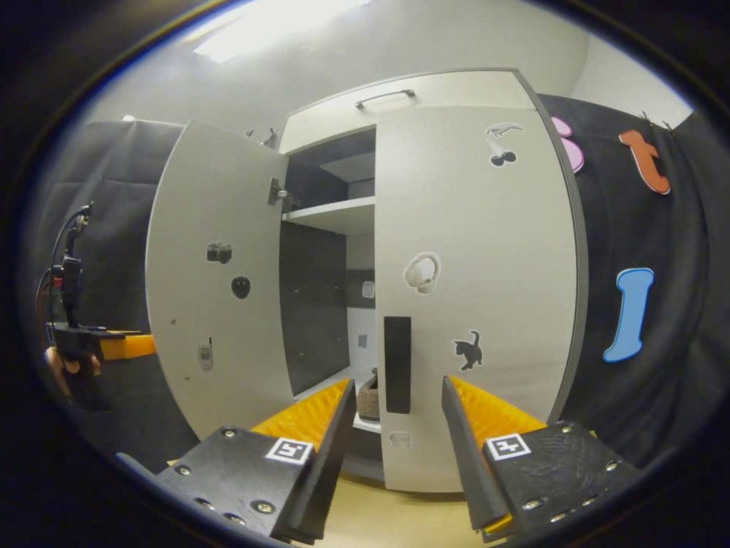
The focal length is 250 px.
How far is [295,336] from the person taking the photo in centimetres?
50.0

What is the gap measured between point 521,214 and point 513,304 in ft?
0.370

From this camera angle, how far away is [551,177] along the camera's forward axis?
8.14 inches

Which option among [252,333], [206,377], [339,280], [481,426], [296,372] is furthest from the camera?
[339,280]

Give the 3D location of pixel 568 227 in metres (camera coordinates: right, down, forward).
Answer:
(0.225, -0.063, 0.201)

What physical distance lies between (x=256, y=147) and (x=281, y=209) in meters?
0.158

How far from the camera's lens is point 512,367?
0.217 m

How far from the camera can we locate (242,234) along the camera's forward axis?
38.2 centimetres

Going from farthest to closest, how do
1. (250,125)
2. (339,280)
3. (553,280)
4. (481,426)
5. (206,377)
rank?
1. (250,125)
2. (339,280)
3. (206,377)
4. (553,280)
5. (481,426)

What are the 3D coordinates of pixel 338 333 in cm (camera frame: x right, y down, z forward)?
(-7.6, 18.3, 64.8)

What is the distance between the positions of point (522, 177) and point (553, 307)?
0.172m

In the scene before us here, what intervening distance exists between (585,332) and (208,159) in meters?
0.896

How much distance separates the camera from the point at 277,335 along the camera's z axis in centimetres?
44.4

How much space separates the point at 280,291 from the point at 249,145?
0.329m

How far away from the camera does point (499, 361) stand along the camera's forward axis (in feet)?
0.729

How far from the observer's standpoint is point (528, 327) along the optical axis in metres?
0.214

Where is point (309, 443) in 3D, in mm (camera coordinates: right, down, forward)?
(-24, 70, 70)

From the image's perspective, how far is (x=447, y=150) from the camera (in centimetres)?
24.5

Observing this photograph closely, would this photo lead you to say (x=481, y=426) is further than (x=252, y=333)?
No

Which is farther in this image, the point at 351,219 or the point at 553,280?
the point at 351,219

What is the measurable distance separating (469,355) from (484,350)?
1.8cm

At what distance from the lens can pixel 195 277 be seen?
11.82 inches
